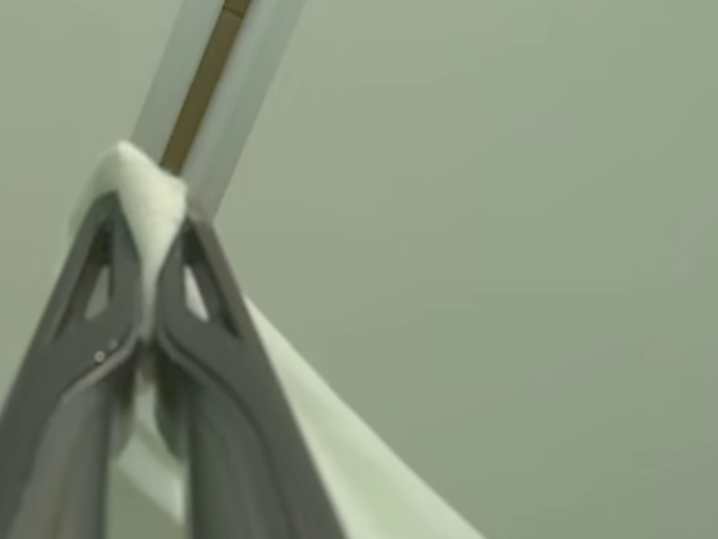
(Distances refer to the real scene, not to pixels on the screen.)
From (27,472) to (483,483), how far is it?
836 mm

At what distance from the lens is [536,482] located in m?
0.904

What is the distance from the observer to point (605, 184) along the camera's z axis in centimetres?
85.1

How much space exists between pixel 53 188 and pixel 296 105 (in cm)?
20.7

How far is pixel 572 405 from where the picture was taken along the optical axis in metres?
0.903

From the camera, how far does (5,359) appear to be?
1.910 ft

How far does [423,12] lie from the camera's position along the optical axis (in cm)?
69.3

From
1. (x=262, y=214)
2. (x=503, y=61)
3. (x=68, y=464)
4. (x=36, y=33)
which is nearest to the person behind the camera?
(x=68, y=464)

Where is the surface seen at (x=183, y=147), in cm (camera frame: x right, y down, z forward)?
(-13.4, -9.5, 61.8)

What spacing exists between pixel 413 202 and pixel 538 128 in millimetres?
143

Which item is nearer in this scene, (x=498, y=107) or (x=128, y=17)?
(x=128, y=17)

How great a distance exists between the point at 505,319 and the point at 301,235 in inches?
9.33

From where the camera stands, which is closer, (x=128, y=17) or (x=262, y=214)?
(x=128, y=17)

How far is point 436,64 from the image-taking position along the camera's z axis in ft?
2.339

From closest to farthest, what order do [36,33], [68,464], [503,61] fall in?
[68,464] → [36,33] → [503,61]

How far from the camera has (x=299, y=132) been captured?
0.658m

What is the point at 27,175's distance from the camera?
1.812ft

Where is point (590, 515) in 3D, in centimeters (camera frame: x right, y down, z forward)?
(22.8, 25.1, 96.0)

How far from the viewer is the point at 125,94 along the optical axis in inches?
22.73

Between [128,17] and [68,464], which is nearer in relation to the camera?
[68,464]

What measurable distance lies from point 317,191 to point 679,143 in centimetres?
40.1

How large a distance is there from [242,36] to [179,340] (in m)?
0.571

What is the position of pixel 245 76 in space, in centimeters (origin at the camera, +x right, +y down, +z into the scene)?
(-8.5, -15.1, 62.1)
